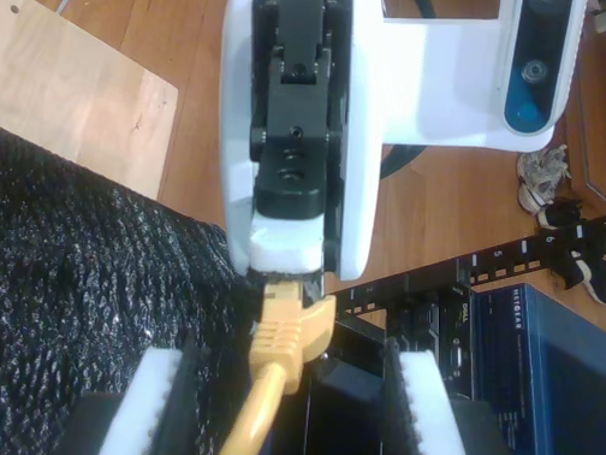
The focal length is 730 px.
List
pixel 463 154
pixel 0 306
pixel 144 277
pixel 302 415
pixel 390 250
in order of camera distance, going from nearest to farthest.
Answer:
pixel 0 306
pixel 144 277
pixel 302 415
pixel 390 250
pixel 463 154

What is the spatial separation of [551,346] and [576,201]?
2.840 metres

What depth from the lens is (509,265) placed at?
1.935 ft

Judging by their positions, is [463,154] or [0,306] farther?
[463,154]

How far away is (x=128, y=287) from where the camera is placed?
22.21 inches

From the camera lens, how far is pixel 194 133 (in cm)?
179.8

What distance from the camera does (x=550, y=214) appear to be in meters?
3.048

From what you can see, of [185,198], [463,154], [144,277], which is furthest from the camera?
[463,154]

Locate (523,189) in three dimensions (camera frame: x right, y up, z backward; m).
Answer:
(0.884, 0.153, -2.955)

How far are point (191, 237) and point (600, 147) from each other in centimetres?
300.2

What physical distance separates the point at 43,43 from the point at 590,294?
270.1cm

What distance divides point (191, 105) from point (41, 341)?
136.6 cm

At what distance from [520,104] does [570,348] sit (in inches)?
14.26

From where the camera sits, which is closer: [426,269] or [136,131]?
[426,269]

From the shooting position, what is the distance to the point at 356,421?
72.2 centimetres

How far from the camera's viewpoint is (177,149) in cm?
174.7

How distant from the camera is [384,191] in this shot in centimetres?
227.8

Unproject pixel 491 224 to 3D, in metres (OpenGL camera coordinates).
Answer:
(0.694, 0.012, -2.719)

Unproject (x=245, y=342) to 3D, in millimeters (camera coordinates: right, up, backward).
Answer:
(-50, -100, -638)

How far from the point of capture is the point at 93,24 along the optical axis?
166.1 cm

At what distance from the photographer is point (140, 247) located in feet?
1.905

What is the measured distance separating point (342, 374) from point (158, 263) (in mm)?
241
